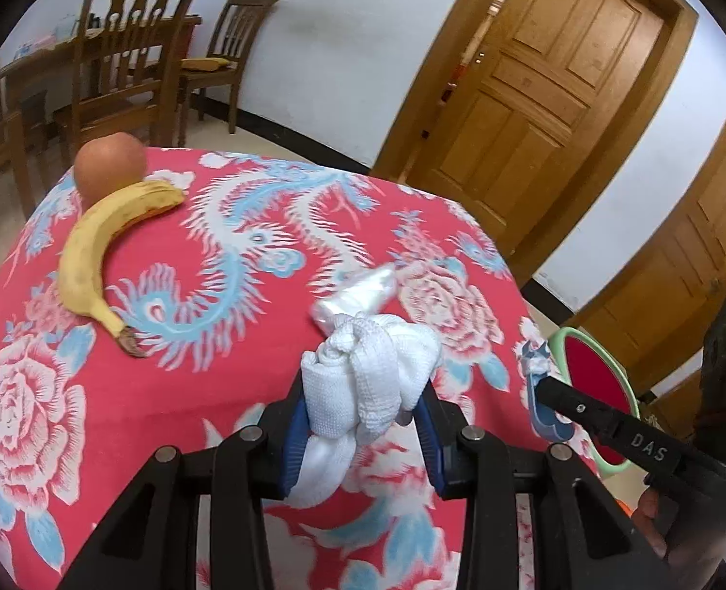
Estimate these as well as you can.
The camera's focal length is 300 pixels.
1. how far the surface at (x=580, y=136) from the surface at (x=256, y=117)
1809 mm
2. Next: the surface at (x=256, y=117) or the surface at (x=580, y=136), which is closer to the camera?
the surface at (x=580, y=136)
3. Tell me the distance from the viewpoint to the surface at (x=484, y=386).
224 mm
